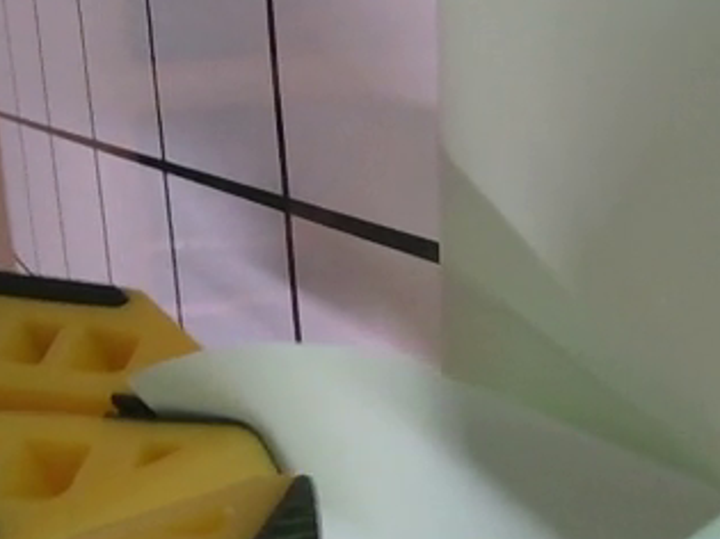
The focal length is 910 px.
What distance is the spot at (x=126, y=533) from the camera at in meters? 0.08
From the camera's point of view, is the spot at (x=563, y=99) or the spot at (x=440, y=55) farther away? spot at (x=440, y=55)
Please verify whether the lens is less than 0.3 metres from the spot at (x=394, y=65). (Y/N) Y.
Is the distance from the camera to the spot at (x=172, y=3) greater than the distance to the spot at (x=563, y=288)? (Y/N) Y.
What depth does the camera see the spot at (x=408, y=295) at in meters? 0.17
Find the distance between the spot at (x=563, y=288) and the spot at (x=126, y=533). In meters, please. 0.07
